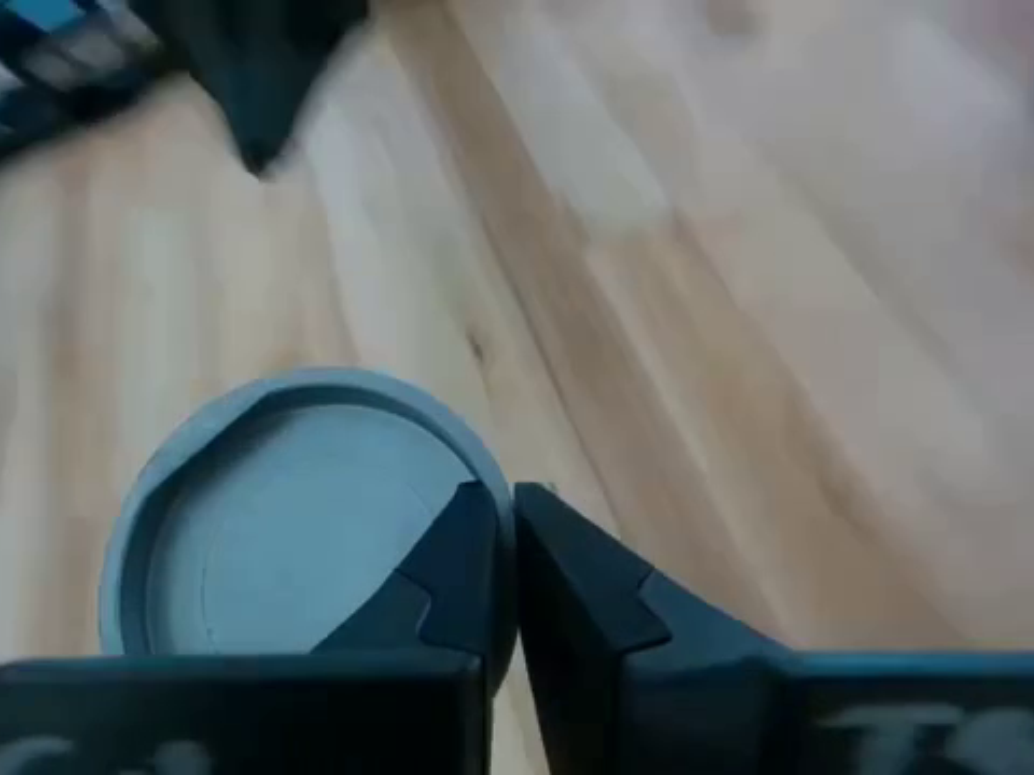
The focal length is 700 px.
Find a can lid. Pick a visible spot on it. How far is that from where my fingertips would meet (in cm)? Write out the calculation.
Where the fingertips would meet: at (502, 516), depth ≈ 11.0 cm
Can lid: at (294, 487), depth ≈ 11.7 cm
Forward = object depth − fingertip depth = 11.7 − 11.0 = 0.7 cm
Right of the fingertips ≈ -3.4 cm
Down from the fingertips ≈ -0.4 cm
Straight-line distance = √(forward² + right² + down²) = √(0.7² + (-3.4)² + (-0.4)²) = 3.5 cm
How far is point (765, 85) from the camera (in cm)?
32.3
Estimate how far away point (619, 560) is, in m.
0.08
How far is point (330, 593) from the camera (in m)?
0.11
